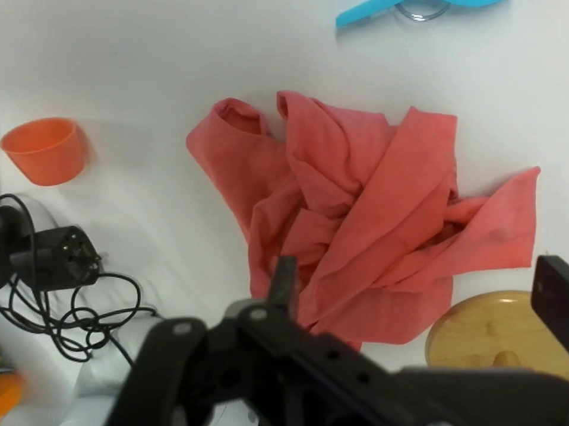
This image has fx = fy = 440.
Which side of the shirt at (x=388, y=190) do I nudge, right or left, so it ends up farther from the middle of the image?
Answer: Left.
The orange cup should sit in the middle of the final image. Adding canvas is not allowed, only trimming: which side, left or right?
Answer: Right.
